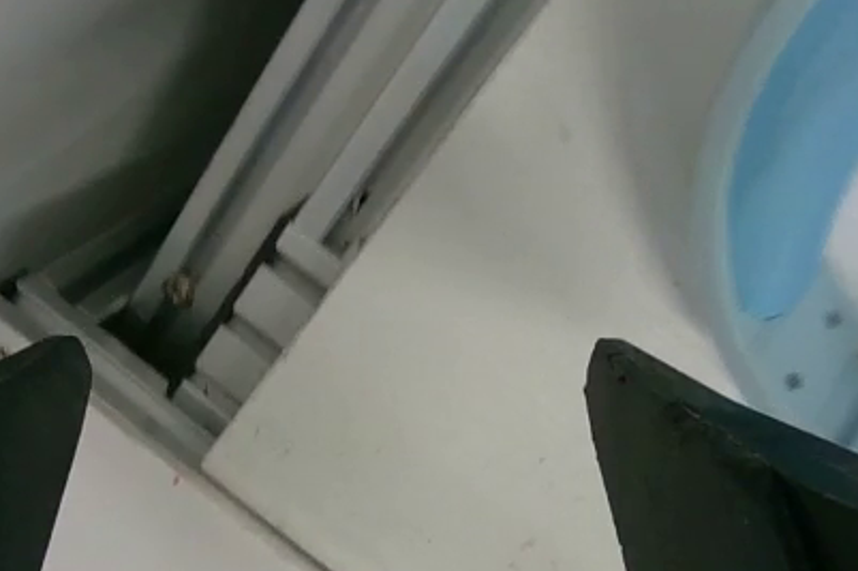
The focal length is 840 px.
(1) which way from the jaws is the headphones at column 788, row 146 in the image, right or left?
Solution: right
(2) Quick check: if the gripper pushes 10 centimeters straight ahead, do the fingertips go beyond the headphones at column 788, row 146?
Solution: yep
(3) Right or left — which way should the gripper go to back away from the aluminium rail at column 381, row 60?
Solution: left
